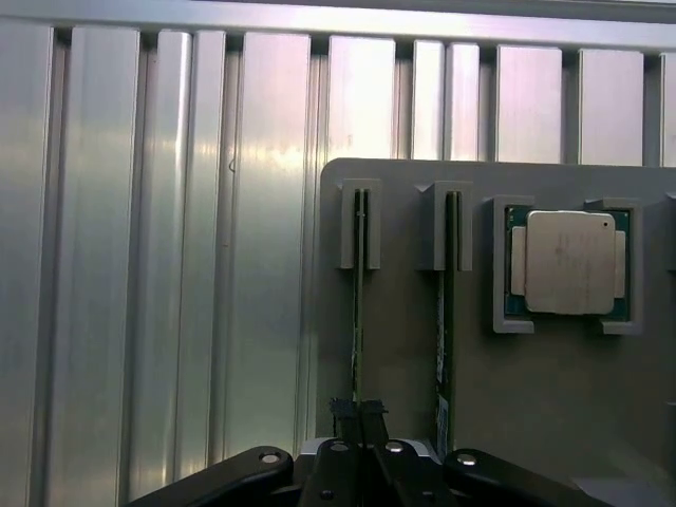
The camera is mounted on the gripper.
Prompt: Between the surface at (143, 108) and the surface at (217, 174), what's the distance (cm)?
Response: 4.7

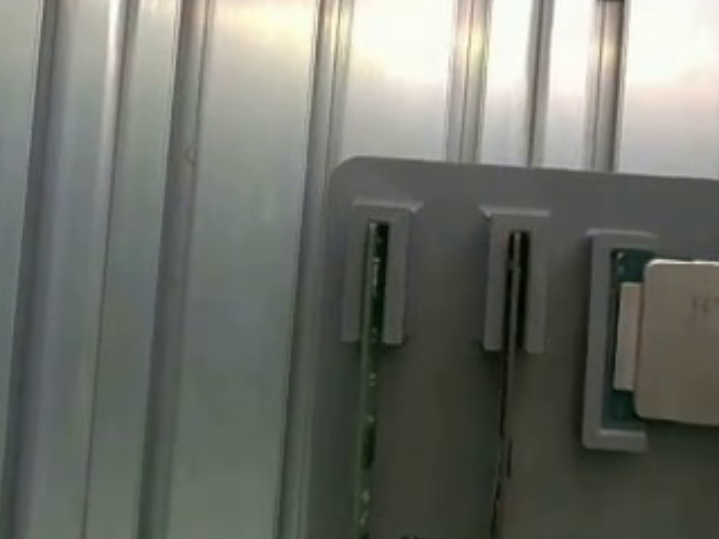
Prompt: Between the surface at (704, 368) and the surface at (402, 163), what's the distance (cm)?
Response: 9.9

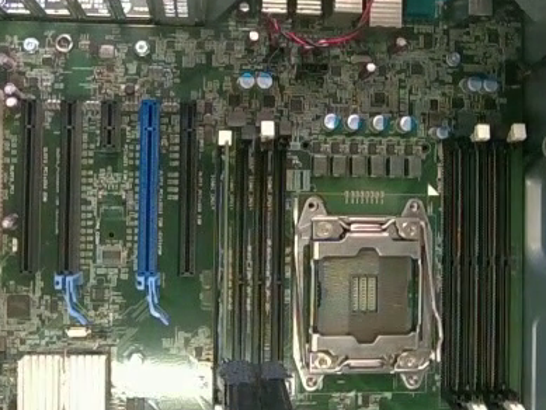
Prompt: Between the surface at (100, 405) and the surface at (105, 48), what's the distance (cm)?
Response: 18.5

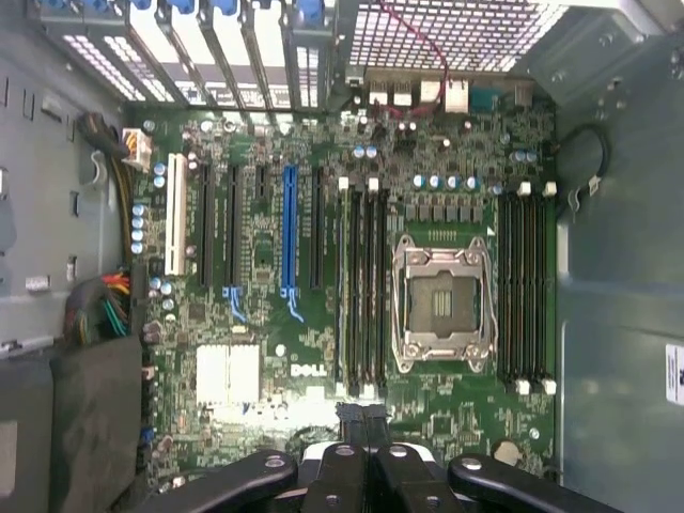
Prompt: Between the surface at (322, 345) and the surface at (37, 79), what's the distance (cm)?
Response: 23.4

